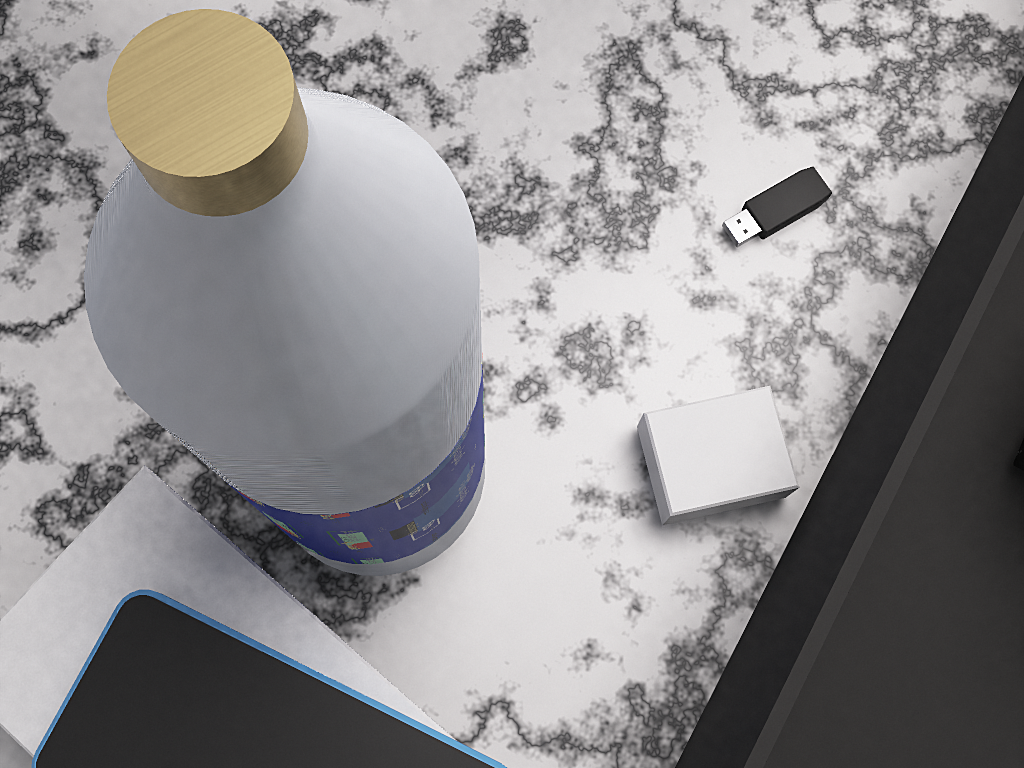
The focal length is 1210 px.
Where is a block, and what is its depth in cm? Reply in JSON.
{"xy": [716, 455], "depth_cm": 47.3}
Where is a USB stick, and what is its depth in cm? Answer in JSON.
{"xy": [778, 206], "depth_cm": 51.8}
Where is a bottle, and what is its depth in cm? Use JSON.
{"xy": [292, 294], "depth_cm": 22.7}
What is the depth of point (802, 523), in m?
0.481
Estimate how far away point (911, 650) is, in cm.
47.6
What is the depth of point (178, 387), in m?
0.249
